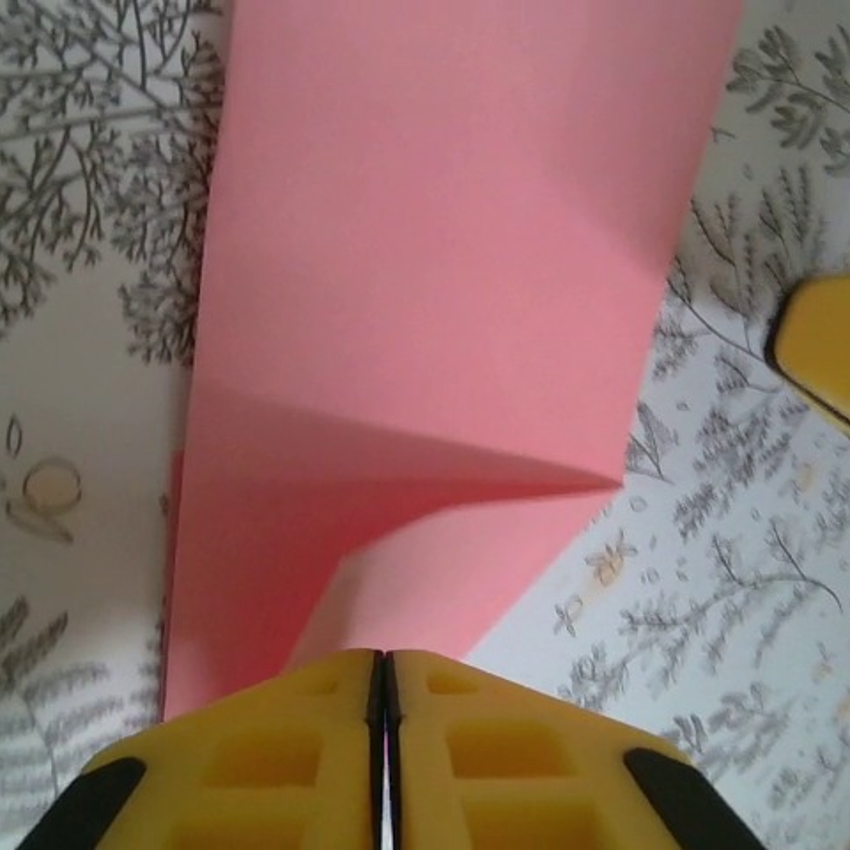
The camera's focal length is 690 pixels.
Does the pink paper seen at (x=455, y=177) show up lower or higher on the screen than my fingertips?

higher

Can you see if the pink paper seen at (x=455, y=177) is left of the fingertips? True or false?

false

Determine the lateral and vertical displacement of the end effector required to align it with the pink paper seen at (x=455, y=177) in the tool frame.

right: 0.013 m, up: 0.058 m

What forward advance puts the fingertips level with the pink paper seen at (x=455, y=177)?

0.058 m

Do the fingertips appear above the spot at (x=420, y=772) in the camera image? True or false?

true

